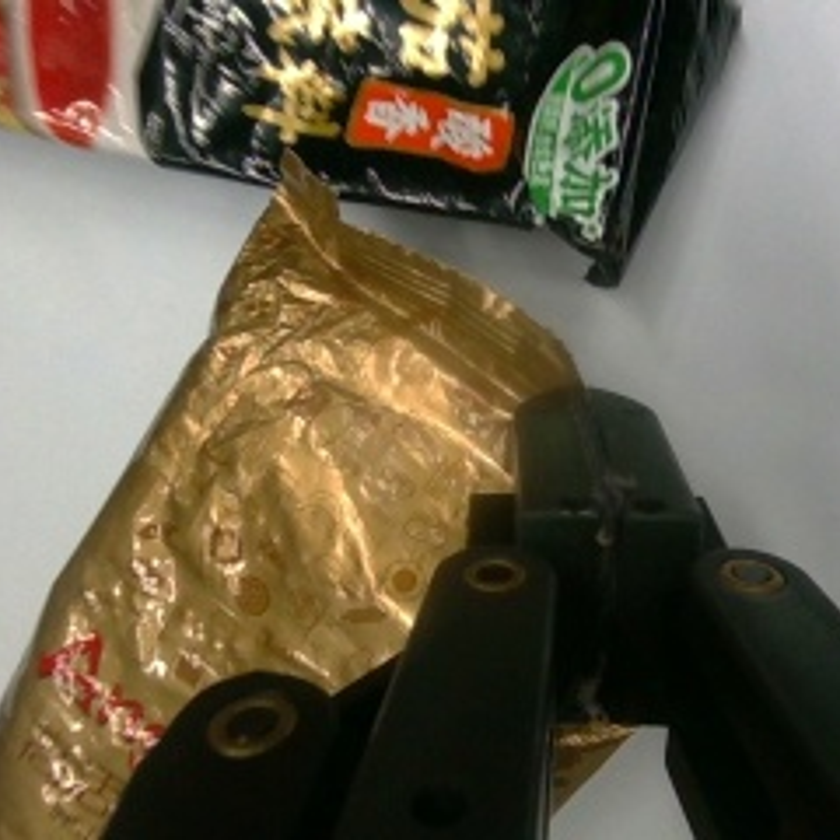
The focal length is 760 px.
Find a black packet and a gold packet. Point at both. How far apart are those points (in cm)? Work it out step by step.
Black packet: pixel (474, 110), depth ≈ 15.5 cm
Gold packet: pixel (274, 533), depth ≈ 10.4 cm
Offset across the image ≈ 8.3 cm
Depth offset = 15.5 - 10.4 = 5.1 cm
Straight-line distance = sqrt(offset across the image^2 + depth offset^2) = sqrt(8.3^2 + 5.1^2) = 9.7 cm
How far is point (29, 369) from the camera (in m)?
0.169
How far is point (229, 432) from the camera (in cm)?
10.7
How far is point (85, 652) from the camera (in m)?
0.100
